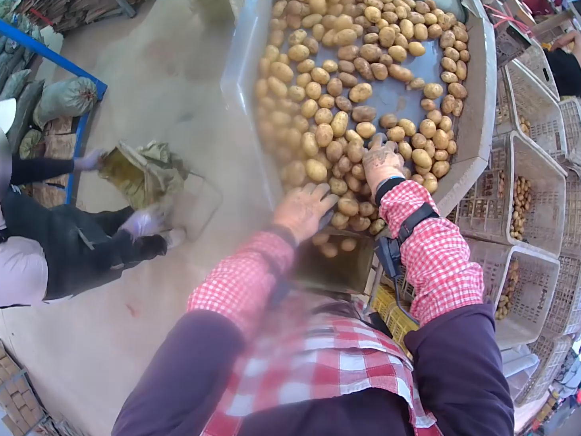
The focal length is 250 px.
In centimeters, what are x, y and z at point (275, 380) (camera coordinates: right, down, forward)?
(-1.2, 15.1, 19.1)

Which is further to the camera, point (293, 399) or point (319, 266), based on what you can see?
point (319, 266)

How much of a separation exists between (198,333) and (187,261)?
1.296m

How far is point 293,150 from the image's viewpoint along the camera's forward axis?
50.8 centimetres

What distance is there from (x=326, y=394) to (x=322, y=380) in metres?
0.021

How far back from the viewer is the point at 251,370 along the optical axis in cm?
20.9

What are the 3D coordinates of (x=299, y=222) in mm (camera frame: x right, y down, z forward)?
(18, 8, 482)

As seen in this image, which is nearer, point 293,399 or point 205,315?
point 293,399

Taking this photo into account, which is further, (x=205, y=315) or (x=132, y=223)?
(x=132, y=223)

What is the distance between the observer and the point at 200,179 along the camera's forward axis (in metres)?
1.349

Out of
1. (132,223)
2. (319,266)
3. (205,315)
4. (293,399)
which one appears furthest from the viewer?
(319,266)

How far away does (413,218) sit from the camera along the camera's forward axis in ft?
1.072

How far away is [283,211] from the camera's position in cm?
48.8

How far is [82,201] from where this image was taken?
4.357 feet

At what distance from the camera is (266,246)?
1.355ft

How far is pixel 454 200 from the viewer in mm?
453

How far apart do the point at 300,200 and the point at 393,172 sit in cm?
19.0

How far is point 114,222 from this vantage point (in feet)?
3.060

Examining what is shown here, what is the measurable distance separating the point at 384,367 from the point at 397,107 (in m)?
0.530

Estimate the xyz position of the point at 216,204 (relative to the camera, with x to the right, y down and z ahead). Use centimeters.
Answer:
(-44.8, -8.5, 143.5)

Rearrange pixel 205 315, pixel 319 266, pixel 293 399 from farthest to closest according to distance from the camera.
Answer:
pixel 319 266, pixel 205 315, pixel 293 399

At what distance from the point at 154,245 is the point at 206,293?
38.27 inches

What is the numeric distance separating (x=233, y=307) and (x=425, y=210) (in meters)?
0.295
